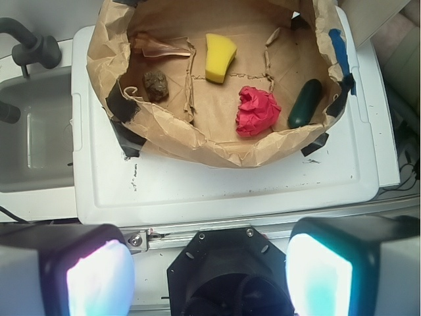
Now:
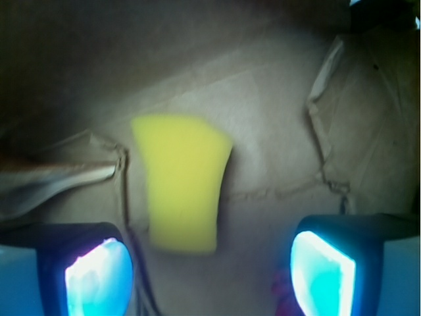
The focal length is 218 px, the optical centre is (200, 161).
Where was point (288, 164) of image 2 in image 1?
[254, 68]
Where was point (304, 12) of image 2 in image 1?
[274, 18]
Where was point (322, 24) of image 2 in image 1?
[280, 24]
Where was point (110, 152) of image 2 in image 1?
[190, 48]
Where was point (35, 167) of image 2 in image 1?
[162, 44]
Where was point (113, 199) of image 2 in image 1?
[187, 65]
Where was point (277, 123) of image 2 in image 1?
[254, 54]
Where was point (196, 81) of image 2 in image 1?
[228, 32]
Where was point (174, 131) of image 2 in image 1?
[220, 40]
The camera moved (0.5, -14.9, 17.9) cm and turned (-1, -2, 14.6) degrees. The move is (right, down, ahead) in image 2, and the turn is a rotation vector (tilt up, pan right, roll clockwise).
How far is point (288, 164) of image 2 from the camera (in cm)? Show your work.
In image 1: (254, 68)
Lens distortion: small
Corrected for the turn = (254, 68) rotated by (1, 2, -14.6) degrees = (236, 51)
Parallax in y = 51 - 164 = -113 px
Pixels from centre = 51 - 161 = -110 px
Depth = (focal length * move down - pixels from centre * move ahead) / parallax = (218 * (-14.9) - (-110) * 17.9) / (-113) = (-3248.2 - (-1969)) / (-113) = -1279.2 / (-113) = 11.3 cm
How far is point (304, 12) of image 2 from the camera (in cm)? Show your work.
In image 1: (274, 18)
Lens distortion: too large to triangulate
Depth by eye ≈ 10.6 cm
